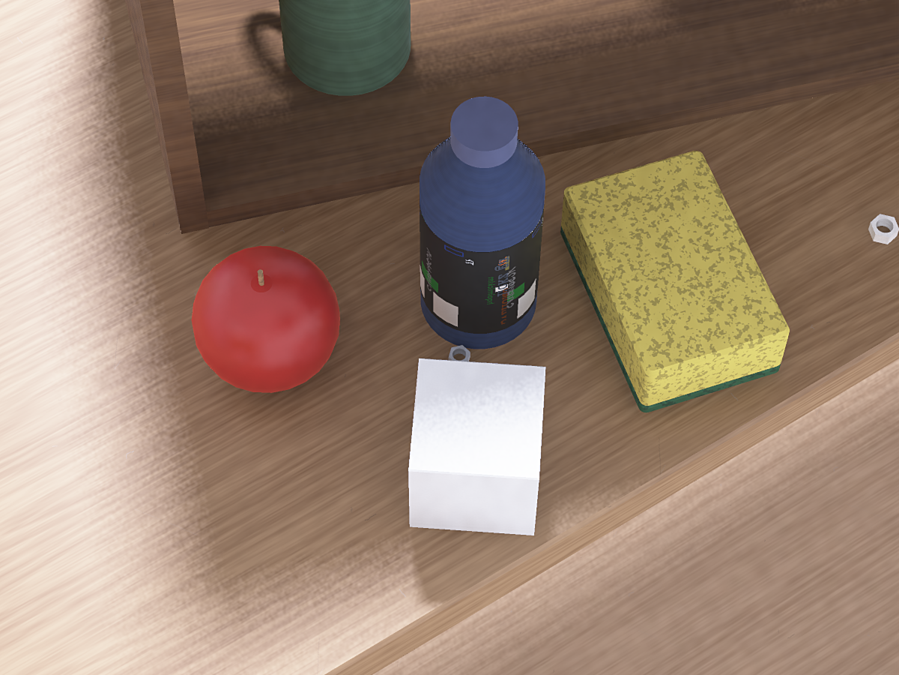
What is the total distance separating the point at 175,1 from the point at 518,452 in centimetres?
34.8

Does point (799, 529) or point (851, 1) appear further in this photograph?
point (799, 529)

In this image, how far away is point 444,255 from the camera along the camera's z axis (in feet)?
3.394

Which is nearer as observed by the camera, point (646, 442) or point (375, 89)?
point (646, 442)

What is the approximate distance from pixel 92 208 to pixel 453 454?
0.260 metres

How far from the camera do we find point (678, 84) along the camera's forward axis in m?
1.164

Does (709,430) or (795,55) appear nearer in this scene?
(709,430)

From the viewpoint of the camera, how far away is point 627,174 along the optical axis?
3.626 feet

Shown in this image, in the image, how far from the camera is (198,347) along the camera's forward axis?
1.060m

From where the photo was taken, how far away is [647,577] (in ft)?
5.932

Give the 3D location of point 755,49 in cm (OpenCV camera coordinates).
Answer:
(16.3, -15.3, 117.7)

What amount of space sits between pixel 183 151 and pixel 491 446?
215 mm

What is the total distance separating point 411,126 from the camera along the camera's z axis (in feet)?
3.771

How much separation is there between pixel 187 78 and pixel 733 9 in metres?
0.294

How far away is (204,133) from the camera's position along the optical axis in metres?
1.146

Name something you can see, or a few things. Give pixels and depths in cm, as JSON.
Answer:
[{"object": "block", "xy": [476, 446], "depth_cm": 100.4}, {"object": "sponge", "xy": [673, 281], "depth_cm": 107.3}]

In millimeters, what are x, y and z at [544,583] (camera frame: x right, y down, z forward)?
(77, 200, 1805)

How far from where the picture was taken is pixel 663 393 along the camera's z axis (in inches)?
42.02
